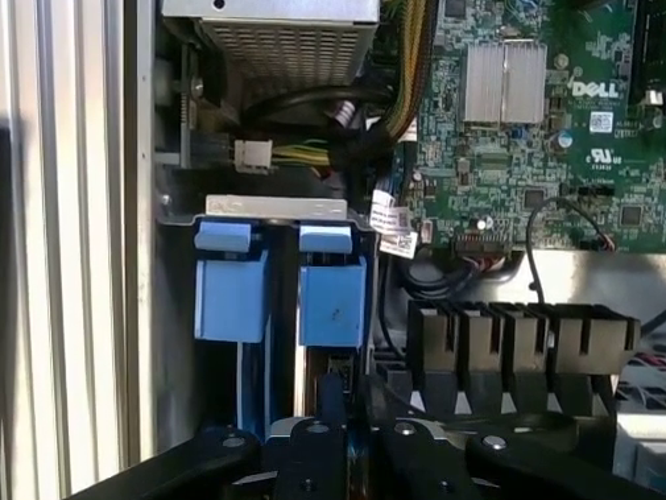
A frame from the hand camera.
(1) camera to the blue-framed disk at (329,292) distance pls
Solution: It's 0.167 meters away.
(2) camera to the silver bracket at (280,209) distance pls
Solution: It's 0.164 meters away.
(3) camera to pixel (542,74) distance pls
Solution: It's 0.287 meters away.
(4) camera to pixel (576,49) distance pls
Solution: It's 0.294 meters away.
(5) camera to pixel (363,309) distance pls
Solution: It's 0.169 meters away.
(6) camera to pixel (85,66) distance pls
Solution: It's 0.309 meters away.
